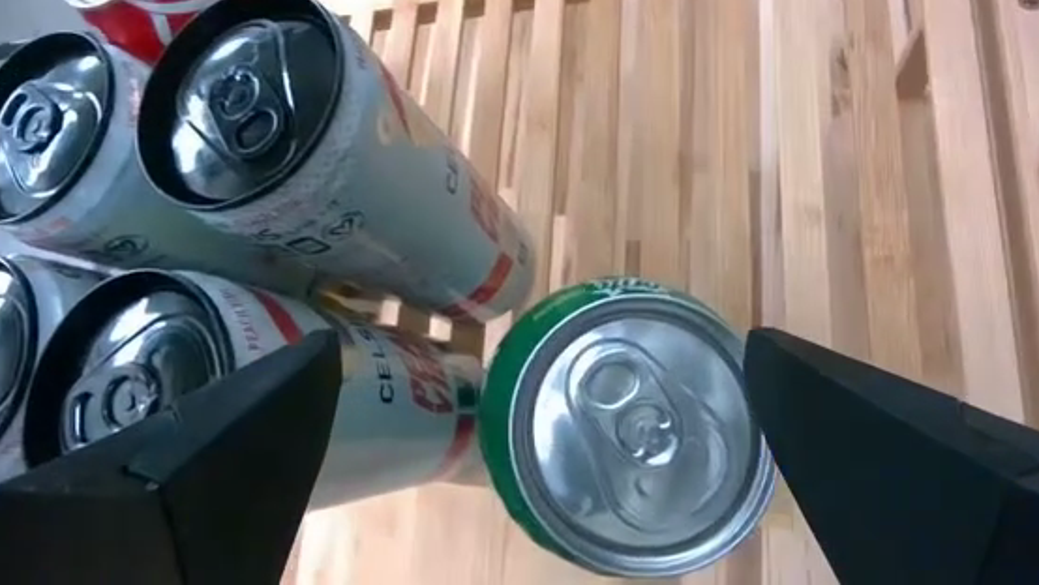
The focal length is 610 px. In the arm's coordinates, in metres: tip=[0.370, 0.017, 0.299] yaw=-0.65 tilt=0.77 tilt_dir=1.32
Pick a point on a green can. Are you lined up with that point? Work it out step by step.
Green can: pixel (629, 435)
Spot straight below the gripper: (569, 370)
Gap right in the image ≈ 0.010 m
Gap up in the image ≈ -0.013 m
Image right, in the arm's axes = (cos(yaw), sin(yaw)) = (cos(-0.65), sin(-0.65)) = (0.796, -0.605)
Image up, in the arm's axes = (-sin(yaw), cos(yaw)) = (0.605, 0.796)
Move = gap right * image right + gap up * image up = 0.010 * (0.796, -0.605) + (-0.013) * (0.605, 0.796) = (0.000, -0.016) m
Goal = tip + move = (0.370, 0.017) + (0.000, -0.016) = (0.370, 0.001) m
Distance to move = sqrt(0.000^2 + (-0.016)^2) = 0.016 m
Lined up (within 0.02 m)? 0.016 < 0.02, so yes
